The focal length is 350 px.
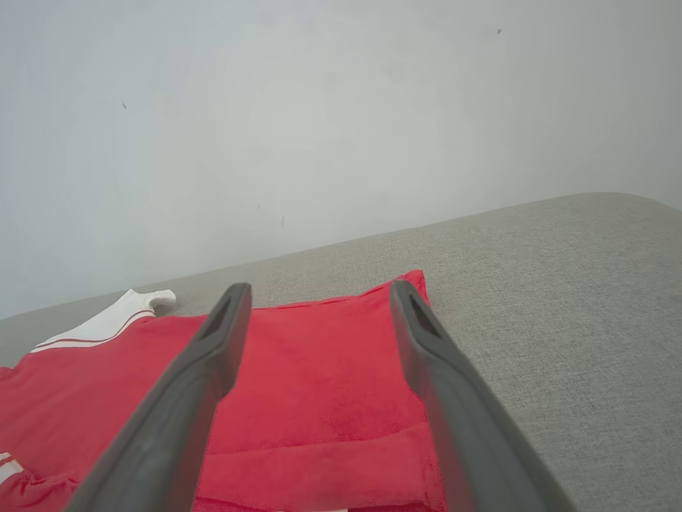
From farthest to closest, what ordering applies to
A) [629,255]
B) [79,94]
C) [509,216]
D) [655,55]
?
[79,94] → [655,55] → [509,216] → [629,255]

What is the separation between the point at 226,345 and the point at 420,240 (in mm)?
353

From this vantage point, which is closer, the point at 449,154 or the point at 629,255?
the point at 629,255

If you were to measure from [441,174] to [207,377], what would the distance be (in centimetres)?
56.5

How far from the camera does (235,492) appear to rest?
6.79 inches

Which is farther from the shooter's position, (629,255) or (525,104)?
(525,104)

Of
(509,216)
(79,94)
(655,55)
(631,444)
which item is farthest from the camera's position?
(79,94)

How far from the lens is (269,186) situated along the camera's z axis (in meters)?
0.600

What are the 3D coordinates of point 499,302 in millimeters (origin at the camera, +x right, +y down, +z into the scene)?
(124, 36, 273)

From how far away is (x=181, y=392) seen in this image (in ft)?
0.223

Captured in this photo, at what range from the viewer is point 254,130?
1.851 ft

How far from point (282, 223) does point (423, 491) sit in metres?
0.524

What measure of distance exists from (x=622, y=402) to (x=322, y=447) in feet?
0.546

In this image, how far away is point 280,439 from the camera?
203 mm

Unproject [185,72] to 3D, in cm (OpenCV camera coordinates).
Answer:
(-23.5, -27.7, 53.5)

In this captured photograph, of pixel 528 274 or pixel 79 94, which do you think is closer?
pixel 528 274

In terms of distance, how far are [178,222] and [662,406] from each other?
0.669 meters

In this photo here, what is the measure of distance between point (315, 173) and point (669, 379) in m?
0.505

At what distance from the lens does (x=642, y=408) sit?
0.584 ft

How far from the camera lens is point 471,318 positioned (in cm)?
26.3

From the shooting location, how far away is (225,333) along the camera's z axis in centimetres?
8.5

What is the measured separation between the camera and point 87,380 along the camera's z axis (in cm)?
28.6

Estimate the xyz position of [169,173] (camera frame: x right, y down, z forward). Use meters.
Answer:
(-0.294, -0.141, 0.596)
